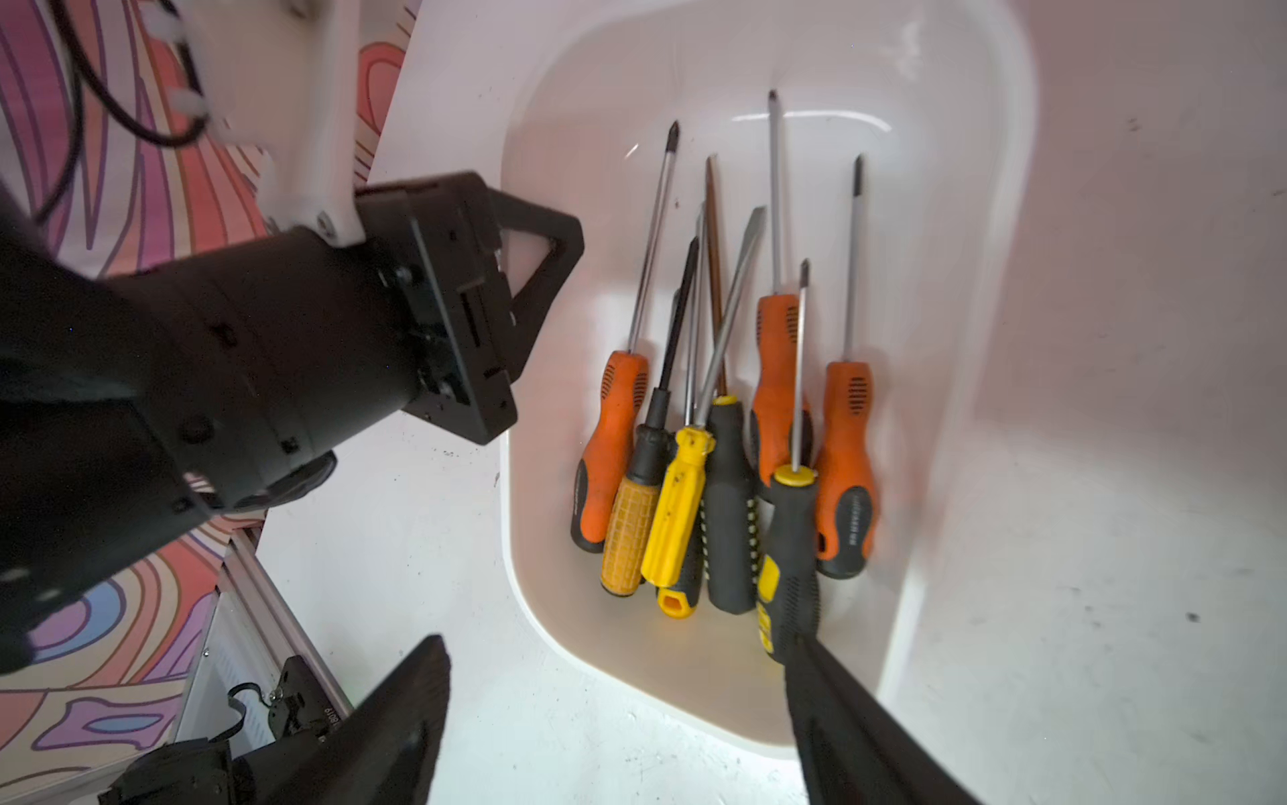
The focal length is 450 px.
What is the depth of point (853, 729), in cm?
6.9
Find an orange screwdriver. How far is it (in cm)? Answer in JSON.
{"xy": [623, 387], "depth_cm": 23.4}
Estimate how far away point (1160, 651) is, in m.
0.160
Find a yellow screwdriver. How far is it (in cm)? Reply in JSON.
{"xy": [686, 473], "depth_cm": 20.7}
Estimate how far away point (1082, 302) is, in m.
0.181
